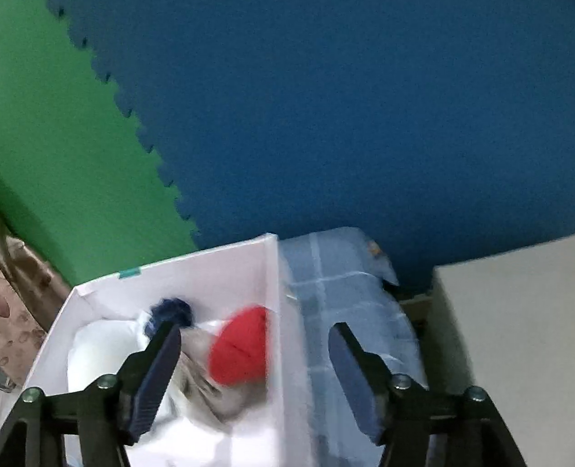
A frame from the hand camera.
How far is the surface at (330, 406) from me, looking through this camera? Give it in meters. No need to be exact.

0.23

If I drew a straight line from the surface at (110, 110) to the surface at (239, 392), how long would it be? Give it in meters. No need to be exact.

0.45

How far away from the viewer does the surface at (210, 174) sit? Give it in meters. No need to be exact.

0.44

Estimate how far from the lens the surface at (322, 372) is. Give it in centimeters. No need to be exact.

26

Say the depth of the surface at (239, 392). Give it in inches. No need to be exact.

7

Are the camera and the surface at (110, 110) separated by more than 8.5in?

Yes

